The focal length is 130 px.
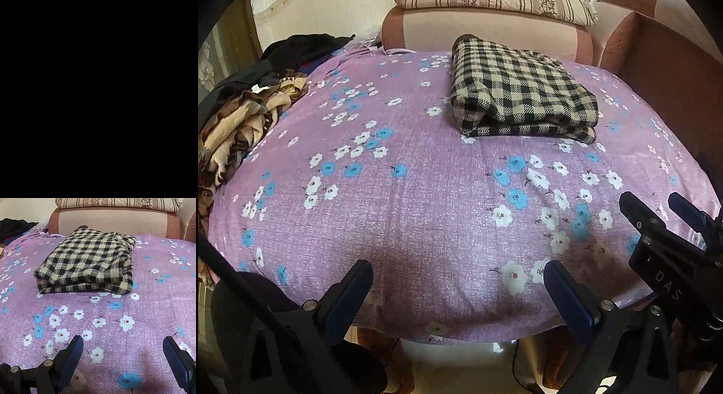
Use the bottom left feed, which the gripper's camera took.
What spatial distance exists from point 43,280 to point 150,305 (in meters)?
0.211

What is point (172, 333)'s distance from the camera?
0.154 metres

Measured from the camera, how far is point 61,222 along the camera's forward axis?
653mm

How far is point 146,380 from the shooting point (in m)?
0.116

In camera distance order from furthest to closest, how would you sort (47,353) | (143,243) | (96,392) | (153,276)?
(143,243)
(153,276)
(47,353)
(96,392)

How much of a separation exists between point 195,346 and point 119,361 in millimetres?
112

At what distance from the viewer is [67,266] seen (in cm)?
25.9

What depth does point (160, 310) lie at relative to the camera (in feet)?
0.634

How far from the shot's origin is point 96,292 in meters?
0.247

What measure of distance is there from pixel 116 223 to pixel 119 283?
0.532 meters

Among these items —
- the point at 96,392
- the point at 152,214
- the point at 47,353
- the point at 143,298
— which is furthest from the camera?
the point at 152,214

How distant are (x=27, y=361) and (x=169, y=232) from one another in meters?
0.806

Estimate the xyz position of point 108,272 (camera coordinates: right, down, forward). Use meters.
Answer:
(0.017, -0.040, 0.214)

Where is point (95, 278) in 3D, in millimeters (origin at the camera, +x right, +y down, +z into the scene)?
(-5, -30, 219)

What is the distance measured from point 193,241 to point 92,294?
0.748 metres

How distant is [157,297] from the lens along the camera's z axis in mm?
221

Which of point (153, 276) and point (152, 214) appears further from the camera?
point (152, 214)

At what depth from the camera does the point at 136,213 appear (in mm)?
570

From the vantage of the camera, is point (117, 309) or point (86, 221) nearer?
point (117, 309)

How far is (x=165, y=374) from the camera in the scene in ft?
0.382

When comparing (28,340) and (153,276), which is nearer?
(28,340)

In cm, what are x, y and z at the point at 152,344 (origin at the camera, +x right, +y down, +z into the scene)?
(7.0, 6.4, 14.9)

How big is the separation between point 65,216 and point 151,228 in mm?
495
